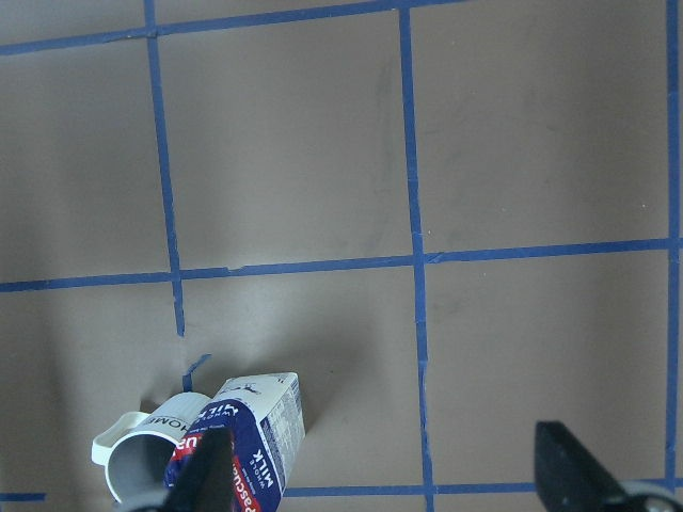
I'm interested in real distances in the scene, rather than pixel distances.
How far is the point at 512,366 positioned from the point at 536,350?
0.090 feet

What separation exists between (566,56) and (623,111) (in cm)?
7.3

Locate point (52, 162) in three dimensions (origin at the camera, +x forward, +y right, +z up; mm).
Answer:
(502, -295, 95)

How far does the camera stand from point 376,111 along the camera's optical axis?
46.9 centimetres

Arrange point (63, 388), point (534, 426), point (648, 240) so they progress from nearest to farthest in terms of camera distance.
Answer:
1. point (648, 240)
2. point (534, 426)
3. point (63, 388)

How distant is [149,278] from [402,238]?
26.0cm

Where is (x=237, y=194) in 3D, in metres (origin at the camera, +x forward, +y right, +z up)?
(0.490, -0.105, 0.061)

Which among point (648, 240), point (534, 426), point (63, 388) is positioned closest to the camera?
point (648, 240)

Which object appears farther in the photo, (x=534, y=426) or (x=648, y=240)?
(x=534, y=426)

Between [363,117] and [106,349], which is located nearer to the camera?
[363,117]

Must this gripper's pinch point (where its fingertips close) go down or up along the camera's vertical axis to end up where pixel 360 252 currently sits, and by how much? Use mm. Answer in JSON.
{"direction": "up", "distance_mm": 61}

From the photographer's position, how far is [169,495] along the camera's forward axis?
0.112m

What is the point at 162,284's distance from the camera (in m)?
0.508

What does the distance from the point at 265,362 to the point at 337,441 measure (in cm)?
11.1

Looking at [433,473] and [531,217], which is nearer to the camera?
[531,217]

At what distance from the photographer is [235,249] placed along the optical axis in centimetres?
49.7

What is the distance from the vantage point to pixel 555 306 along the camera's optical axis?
477mm

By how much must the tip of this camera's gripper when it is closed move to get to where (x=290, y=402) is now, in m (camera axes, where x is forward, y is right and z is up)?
(0.316, -0.062, -0.083)

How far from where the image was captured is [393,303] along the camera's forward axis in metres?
0.490

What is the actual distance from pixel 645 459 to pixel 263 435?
0.377 m

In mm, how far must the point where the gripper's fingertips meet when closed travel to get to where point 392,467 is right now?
387

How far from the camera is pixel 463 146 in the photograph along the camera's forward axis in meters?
0.467

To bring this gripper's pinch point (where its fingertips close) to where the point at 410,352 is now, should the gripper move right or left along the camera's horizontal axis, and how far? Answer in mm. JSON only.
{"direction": "right", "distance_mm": 55}

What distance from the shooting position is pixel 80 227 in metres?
0.508

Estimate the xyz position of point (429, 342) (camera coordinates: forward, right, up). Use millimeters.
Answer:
(492, 85, -86)

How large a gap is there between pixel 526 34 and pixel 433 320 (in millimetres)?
279

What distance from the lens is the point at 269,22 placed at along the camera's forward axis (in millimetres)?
468
